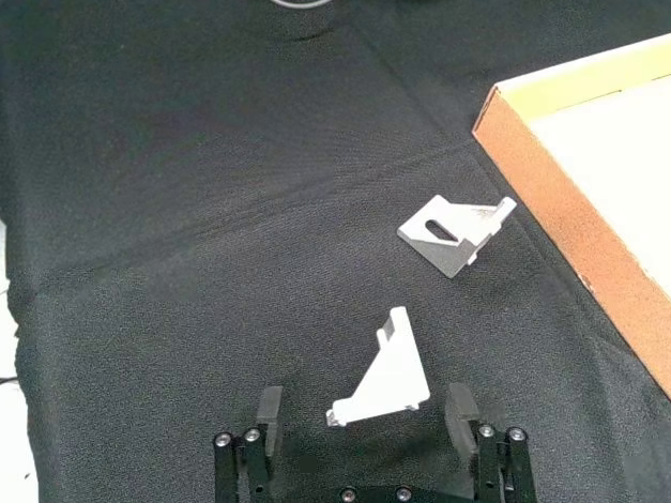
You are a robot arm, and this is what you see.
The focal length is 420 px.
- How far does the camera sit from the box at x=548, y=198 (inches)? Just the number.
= 9.3
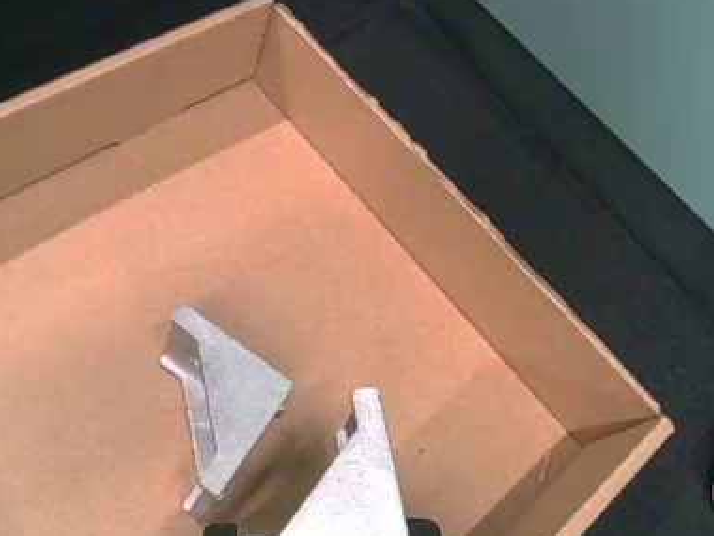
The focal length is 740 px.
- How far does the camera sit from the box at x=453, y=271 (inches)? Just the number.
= 10.7
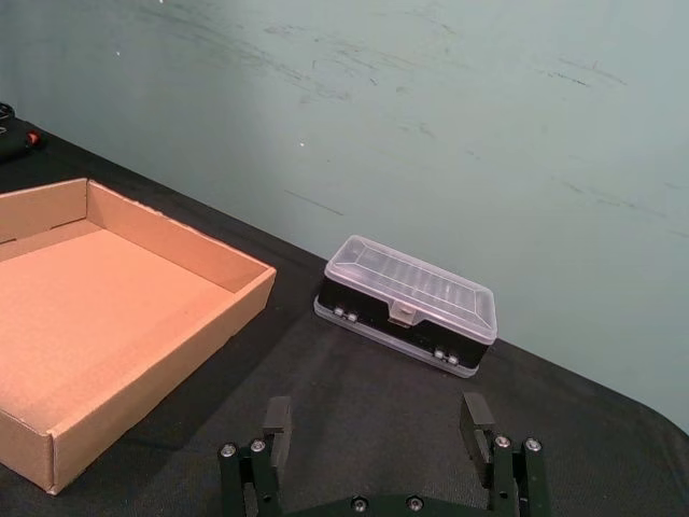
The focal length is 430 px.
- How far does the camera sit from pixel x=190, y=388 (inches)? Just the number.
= 10.6
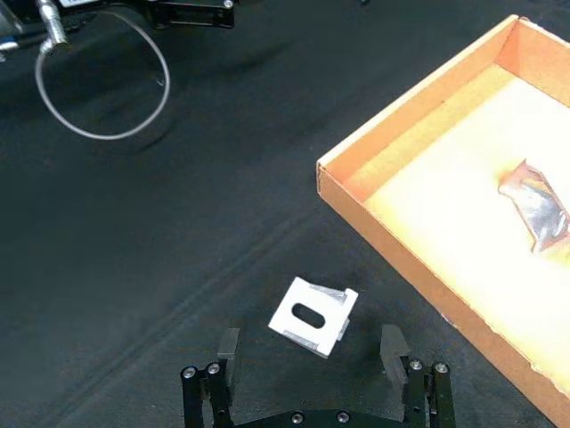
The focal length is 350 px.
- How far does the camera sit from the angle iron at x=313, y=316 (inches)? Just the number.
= 8.3
